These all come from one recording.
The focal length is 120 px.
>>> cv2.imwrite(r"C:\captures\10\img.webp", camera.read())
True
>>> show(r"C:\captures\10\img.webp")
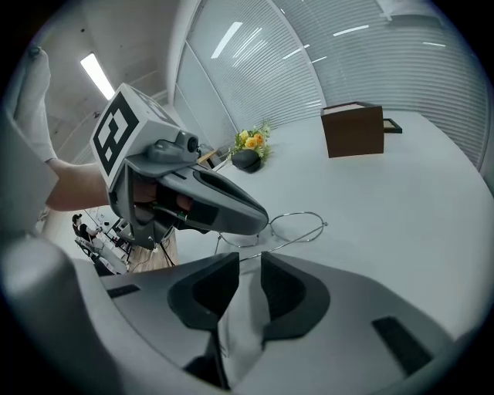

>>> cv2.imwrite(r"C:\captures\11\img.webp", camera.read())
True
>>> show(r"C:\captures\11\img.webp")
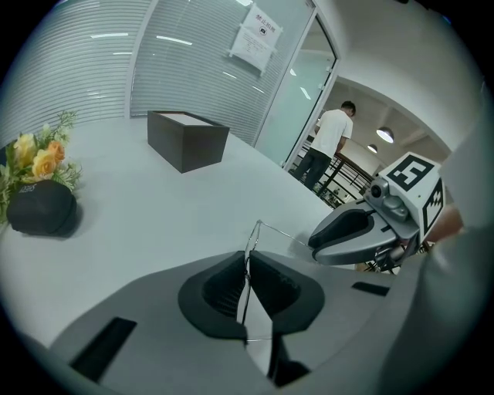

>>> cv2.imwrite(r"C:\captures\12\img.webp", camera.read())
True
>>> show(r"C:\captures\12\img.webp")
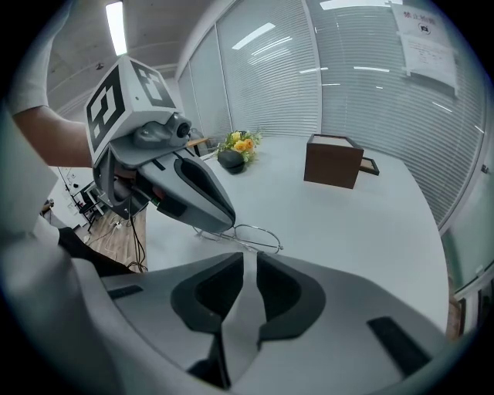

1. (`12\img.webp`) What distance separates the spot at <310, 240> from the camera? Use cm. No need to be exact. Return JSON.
{"result_cm": 15}
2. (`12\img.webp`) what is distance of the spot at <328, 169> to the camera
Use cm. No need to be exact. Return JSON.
{"result_cm": 24}
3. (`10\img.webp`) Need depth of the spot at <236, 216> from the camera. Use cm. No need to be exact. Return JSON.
{"result_cm": 10}
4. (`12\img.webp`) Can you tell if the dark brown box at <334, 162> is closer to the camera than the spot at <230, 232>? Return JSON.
{"result": false}
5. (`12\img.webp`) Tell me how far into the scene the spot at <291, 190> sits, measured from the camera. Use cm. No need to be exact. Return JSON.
{"result_cm": 26}
